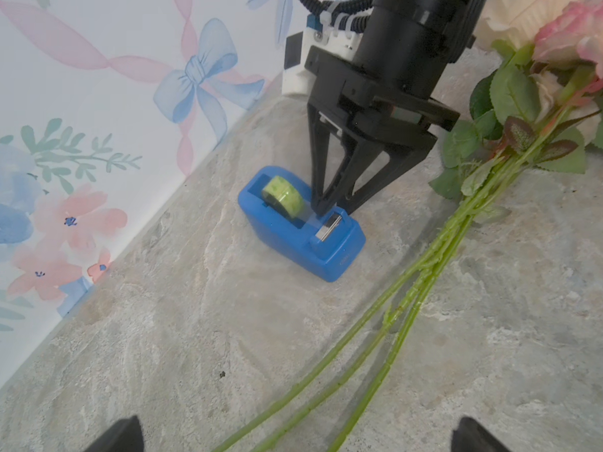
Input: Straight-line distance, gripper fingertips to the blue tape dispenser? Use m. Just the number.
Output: 0.178
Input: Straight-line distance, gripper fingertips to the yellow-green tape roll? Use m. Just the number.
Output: 0.212
